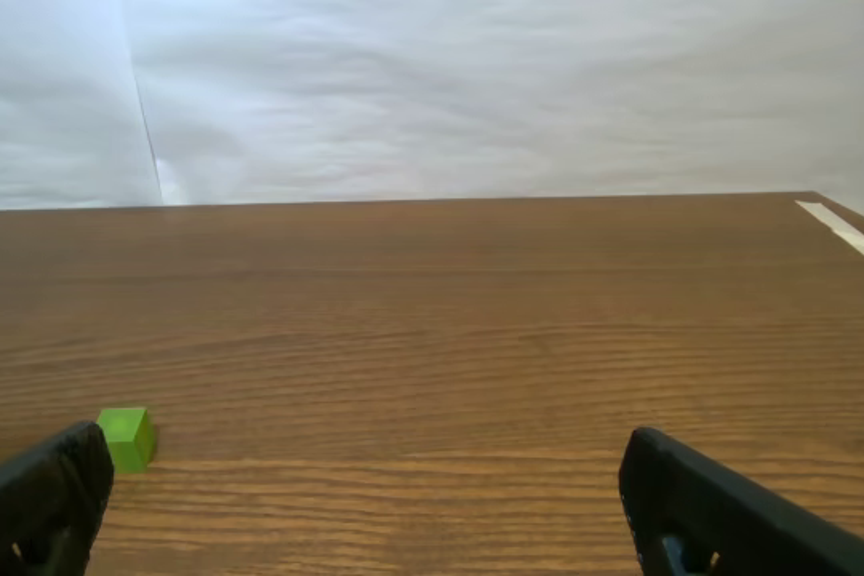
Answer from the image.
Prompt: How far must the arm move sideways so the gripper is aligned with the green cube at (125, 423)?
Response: Left by 5.6 inches

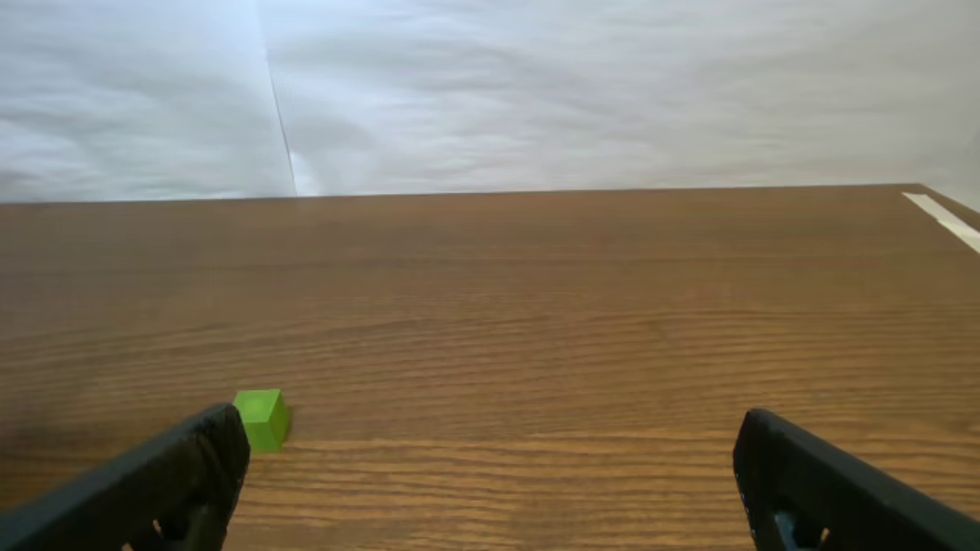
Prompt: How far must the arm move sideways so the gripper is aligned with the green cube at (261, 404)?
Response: Left by 5.6 inches

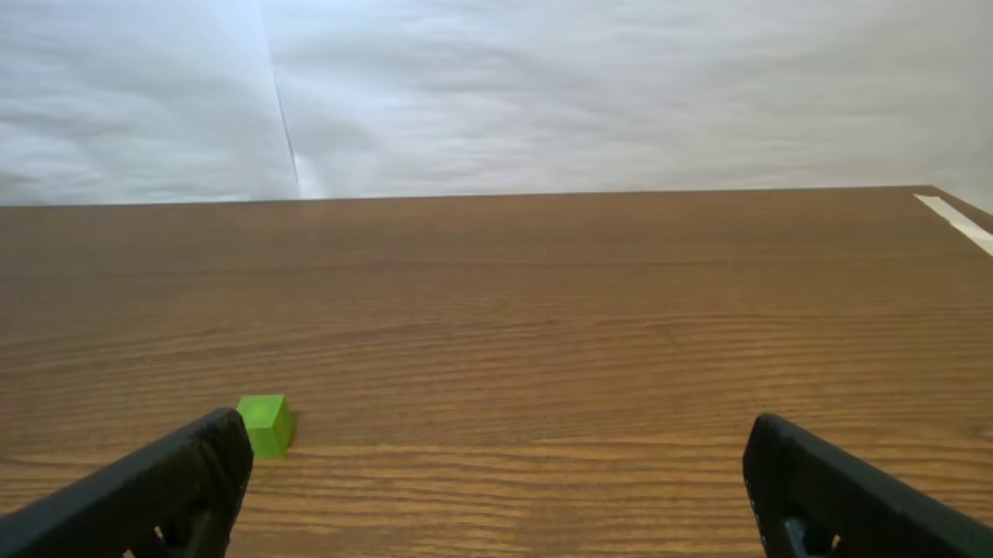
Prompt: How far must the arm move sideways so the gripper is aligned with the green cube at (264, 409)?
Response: Left by 5.6 inches

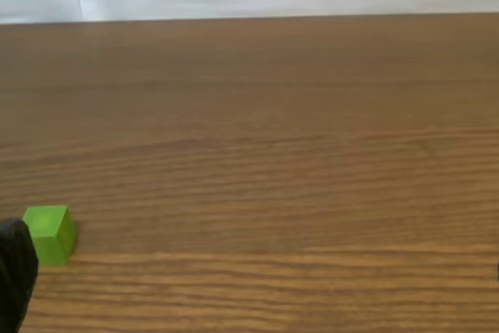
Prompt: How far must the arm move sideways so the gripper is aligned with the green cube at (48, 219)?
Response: Left by 5.6 inches

